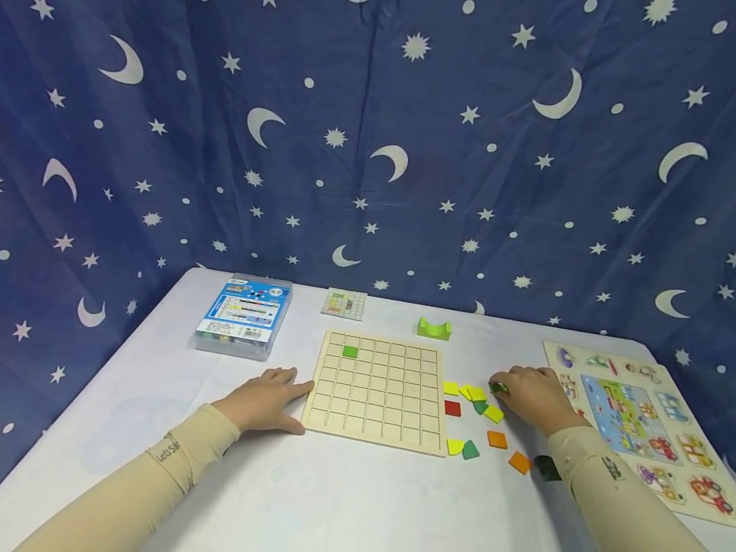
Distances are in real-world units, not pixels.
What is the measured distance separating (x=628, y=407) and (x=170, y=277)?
91.9cm

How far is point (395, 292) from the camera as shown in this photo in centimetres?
81.9

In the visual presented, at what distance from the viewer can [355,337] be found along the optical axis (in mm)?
713

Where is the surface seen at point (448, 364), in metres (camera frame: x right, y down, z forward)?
(0.147, 0.181, 0.697)

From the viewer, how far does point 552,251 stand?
72.8 centimetres

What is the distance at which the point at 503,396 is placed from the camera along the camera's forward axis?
2.092 ft

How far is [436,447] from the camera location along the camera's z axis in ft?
1.850

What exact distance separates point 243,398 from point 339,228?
0.375m

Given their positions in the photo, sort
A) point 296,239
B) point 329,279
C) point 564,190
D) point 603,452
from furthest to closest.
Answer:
1. point 329,279
2. point 296,239
3. point 564,190
4. point 603,452

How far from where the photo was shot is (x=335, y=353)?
2.205 feet

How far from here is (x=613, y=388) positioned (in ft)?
2.351

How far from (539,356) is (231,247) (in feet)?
2.171

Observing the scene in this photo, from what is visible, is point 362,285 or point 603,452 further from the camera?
point 362,285

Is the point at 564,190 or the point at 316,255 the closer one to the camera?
the point at 564,190

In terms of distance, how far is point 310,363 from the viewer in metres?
0.647

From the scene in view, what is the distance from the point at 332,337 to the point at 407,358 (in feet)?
0.481

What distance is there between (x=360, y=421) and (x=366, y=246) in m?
0.351

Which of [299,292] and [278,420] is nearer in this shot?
[278,420]

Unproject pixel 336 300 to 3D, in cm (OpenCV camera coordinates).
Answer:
(-6.9, 6.0, 79.3)

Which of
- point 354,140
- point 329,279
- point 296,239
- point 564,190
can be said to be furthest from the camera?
point 329,279

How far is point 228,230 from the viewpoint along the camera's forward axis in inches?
28.37

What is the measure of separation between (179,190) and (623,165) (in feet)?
2.435

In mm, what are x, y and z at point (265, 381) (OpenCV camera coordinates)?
(-153, 174, 532)
